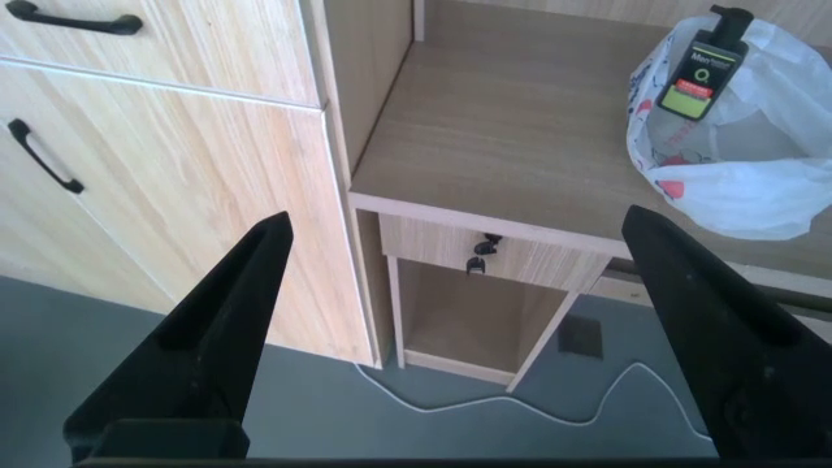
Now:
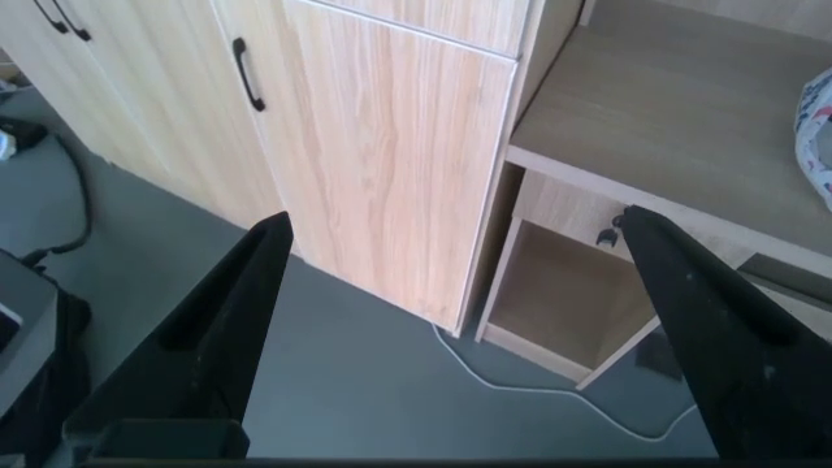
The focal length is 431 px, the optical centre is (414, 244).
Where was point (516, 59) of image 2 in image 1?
[321, 107]
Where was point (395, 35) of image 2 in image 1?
[187, 99]
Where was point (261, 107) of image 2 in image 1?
[79, 188]
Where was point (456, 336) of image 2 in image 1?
[379, 367]
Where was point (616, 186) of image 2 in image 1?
[467, 216]
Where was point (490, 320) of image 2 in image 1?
[406, 347]
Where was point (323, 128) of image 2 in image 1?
[156, 199]
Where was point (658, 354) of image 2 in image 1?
[578, 335]
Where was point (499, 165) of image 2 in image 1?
[352, 212]
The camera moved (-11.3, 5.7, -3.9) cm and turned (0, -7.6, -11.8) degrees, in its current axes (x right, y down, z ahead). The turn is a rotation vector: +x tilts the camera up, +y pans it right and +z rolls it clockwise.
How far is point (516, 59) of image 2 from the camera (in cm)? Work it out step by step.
Same point in image 1: (321, 107)
Lens distortion: small
With the camera's turn undone = (321, 107) rotated by (0, 7.6, 11.8) degrees = (408, 99)
Shift in x = 408 - 516 = -108 px
Pixels from centre = 408 - 414 = -6 px
Depth = (focal length · move right - pixels from centre · move ahead) / shift = (431 · (-11.3) - (-6) · (-3.9)) / (-108) = (-4870.3 - 23.4) / (-108) = -4893.7 / (-108) = 45.3 cm
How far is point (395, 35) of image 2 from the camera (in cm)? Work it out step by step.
Same point in image 1: (187, 99)
Lens distortion: small
With the camera's turn undone = (187, 99) rotated by (0, 7.6, 11.8) degrees = (287, 71)
Shift in x = 287 - 395 = -108 px
Pixels from centre = 287 - 414 = -127 px
Depth = (focal length · move right - pixels from centre · move ahead) / shift = (431 · (-11.3) - (-127) · (-3.9)) / (-108) = (-4870.3 - 495.3) / (-108) = -5365.6 / (-108) = 49.7 cm
